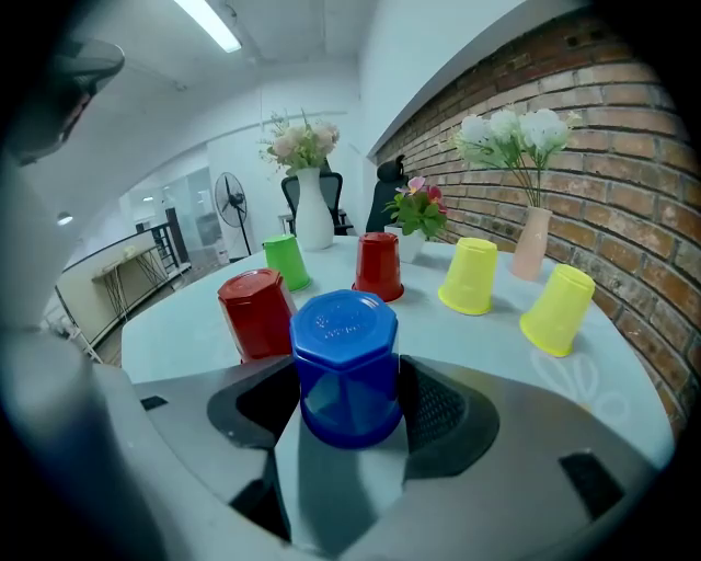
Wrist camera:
- camera-to-upside-down blue cup at column 348, row 356 distance: 60 millimeters.
- nearest to cam (the point at column 204, row 333|the point at column 256, row 216): The point at column 204, row 333.
- viewer distance to the point at column 343, row 299: 85 millimeters.
